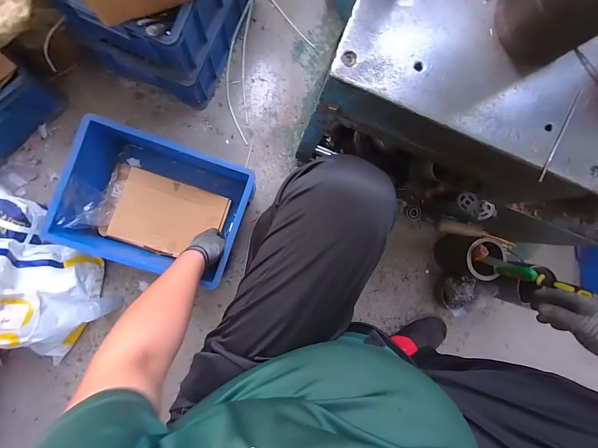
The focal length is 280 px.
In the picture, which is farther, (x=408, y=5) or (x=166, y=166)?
(x=166, y=166)

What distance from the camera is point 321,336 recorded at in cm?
38.9

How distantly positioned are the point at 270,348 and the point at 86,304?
527 millimetres

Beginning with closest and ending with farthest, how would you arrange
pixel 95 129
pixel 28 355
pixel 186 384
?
pixel 186 384 < pixel 95 129 < pixel 28 355

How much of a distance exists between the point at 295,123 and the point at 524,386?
2.521ft

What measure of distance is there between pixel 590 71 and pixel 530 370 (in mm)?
488

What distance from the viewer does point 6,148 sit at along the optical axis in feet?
2.284

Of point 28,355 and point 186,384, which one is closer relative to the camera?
point 186,384

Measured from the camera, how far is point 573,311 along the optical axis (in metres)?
0.452

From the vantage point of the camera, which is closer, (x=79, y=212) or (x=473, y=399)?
(x=473, y=399)

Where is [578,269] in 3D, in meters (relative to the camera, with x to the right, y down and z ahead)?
(0.930, 0.152, 0.928)

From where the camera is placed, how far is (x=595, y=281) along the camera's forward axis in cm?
88.4

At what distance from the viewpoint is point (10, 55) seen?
619 millimetres

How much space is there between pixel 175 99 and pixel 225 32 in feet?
0.722

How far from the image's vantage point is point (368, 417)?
0.281m

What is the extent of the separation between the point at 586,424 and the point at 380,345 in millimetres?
293

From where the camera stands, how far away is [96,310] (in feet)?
2.153

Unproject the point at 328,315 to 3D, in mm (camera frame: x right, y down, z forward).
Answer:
(39, 123, 373)

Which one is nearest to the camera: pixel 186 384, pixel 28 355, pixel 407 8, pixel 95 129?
pixel 407 8

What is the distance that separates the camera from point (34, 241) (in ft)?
2.229

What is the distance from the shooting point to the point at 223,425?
0.216 metres

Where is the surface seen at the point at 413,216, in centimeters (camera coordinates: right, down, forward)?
(35.0, -2.4, 85.2)

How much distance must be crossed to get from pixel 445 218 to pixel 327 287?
2.071 ft
